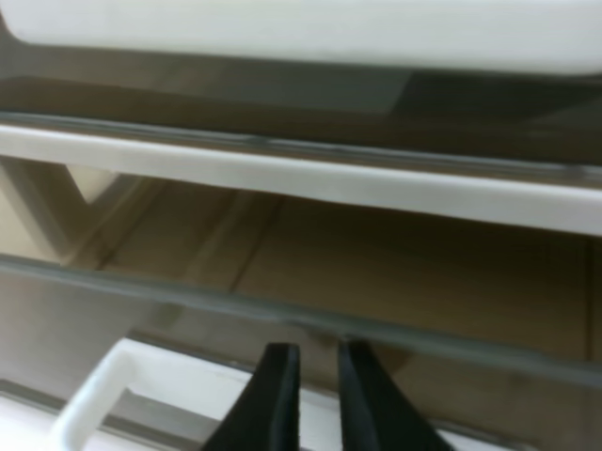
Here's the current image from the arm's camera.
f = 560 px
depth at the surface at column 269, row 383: 9.7cm
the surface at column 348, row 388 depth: 10.3cm
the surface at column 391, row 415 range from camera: 8.7cm
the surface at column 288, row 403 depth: 10.0cm
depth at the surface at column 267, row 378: 10.0cm
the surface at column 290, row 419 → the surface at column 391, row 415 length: 2.3cm
